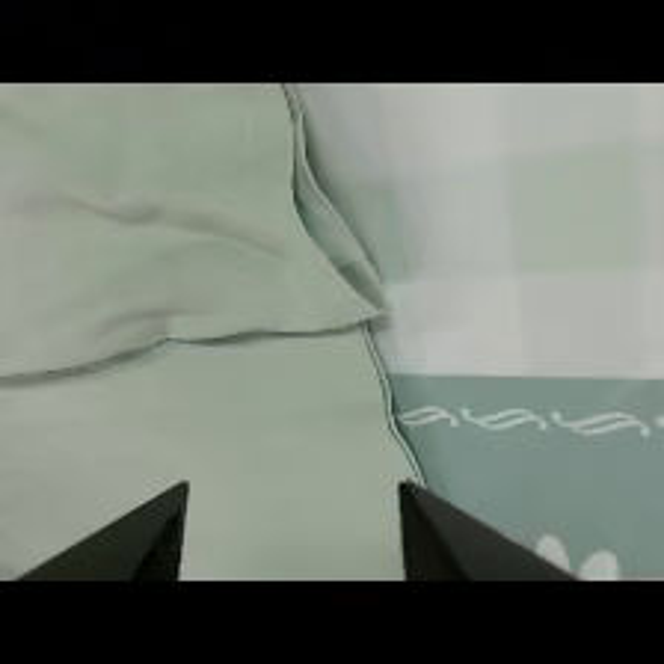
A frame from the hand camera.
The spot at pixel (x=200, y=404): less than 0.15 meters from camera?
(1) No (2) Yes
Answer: 1
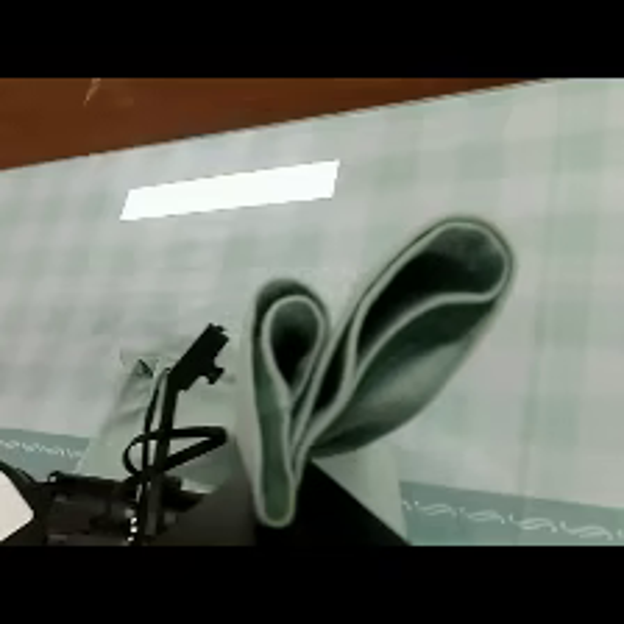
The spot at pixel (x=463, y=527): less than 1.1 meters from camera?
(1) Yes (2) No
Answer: 1
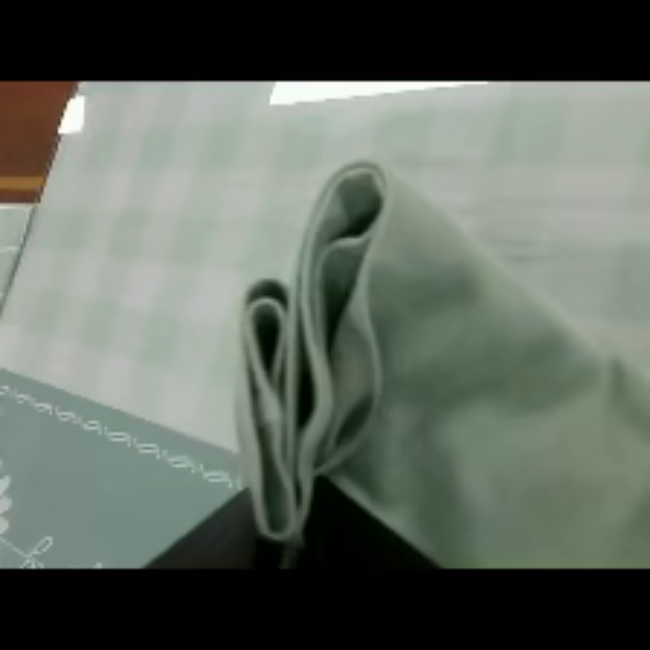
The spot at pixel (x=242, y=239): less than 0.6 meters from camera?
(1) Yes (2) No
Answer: 1
